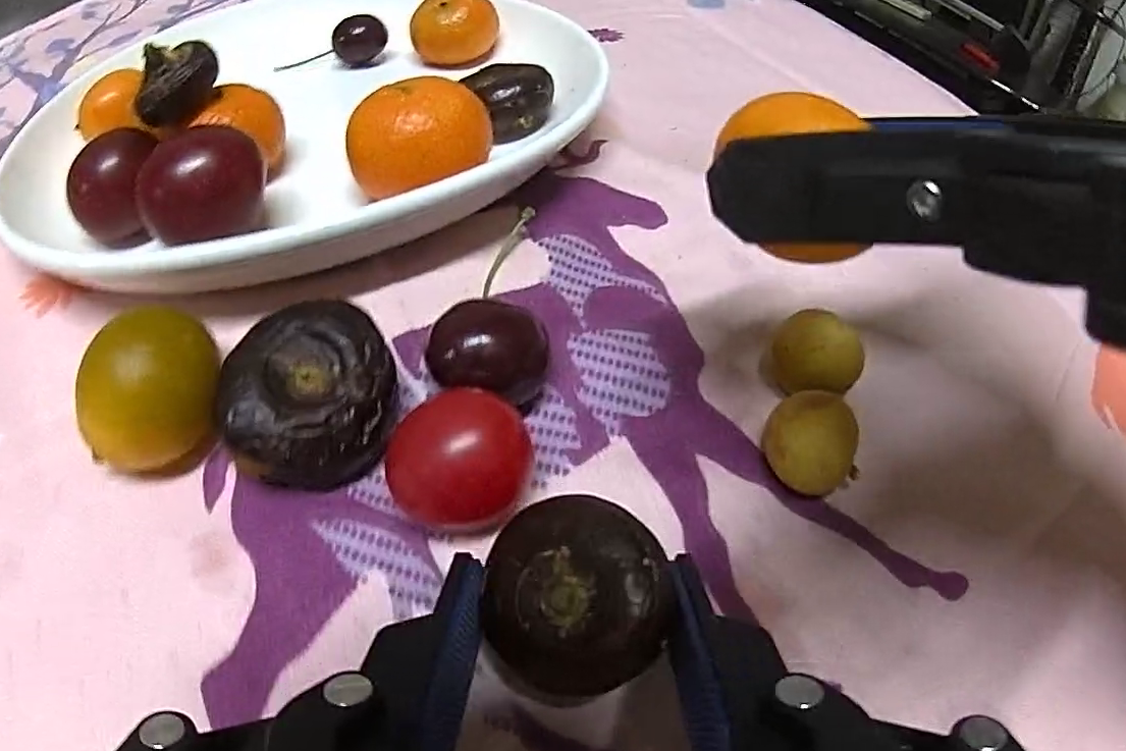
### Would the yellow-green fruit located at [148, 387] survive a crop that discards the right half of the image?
yes

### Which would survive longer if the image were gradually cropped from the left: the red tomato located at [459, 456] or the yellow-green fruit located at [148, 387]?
the red tomato

